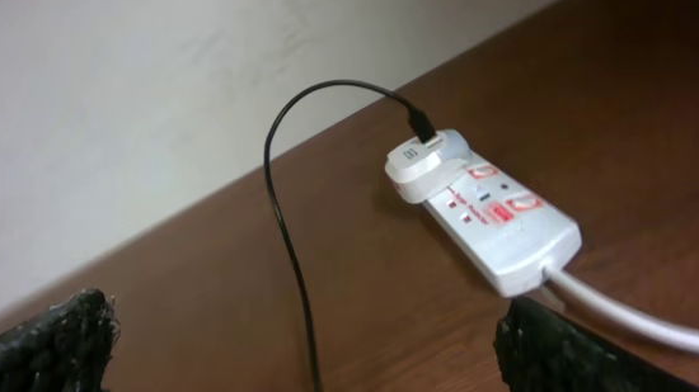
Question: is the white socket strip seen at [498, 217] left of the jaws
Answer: No

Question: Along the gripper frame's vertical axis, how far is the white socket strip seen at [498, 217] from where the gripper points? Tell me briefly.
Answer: Go 3.4 inches down.

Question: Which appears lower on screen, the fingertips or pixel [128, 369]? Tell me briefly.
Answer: Pixel [128, 369] is lower in the image.

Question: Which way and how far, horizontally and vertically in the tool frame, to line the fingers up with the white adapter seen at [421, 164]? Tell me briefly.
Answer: Move the gripper 3.6 inches right and 2.8 inches down.

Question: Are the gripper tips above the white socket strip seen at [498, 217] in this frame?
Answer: No.

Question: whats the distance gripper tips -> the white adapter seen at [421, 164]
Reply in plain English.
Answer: Straight-line range from the fingertips to the white adapter seen at [421, 164]: 10.5 inches.

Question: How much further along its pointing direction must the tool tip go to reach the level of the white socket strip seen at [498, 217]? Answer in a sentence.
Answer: Counting only the direction the gripper points, the white socket strip seen at [498, 217] is ahead of the jaw tips by 7.1 inches.

